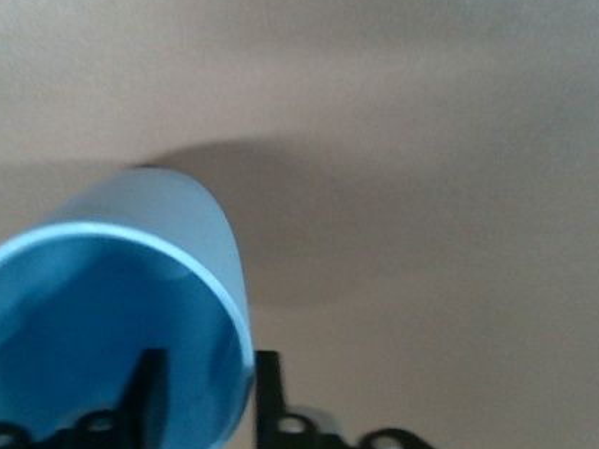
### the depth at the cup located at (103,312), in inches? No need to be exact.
8 in.

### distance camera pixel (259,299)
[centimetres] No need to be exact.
Estimated at 25 cm.

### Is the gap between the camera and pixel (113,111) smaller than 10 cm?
nope

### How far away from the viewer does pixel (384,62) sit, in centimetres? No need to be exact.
22 cm.

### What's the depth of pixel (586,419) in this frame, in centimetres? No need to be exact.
Pixel (586,419) sits about 30 cm away.

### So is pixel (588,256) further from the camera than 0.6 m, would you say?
nope

